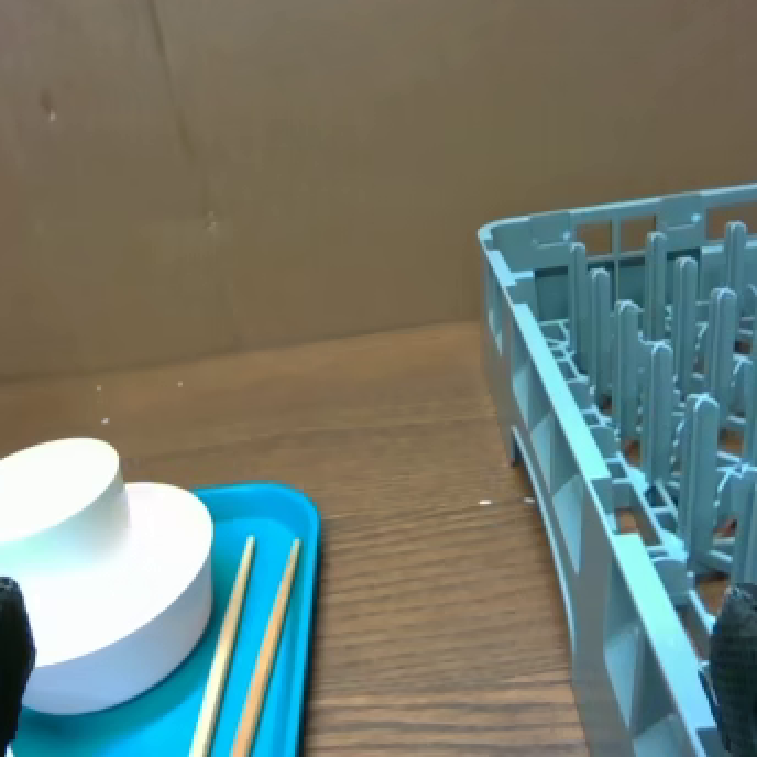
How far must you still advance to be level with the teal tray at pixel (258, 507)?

10.6 inches

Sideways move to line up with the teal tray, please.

left by 2.6 inches

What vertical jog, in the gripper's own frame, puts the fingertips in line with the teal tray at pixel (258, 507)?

down by 7.1 inches

